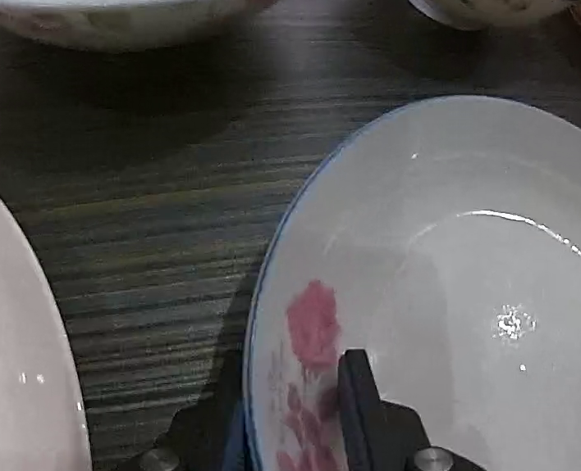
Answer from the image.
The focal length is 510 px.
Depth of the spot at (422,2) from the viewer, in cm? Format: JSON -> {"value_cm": 20.3}
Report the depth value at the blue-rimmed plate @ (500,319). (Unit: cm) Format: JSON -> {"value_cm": 14.6}
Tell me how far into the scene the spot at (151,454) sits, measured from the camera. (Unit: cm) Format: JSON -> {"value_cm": 7.7}
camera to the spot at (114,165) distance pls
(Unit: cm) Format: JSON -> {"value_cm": 15.3}
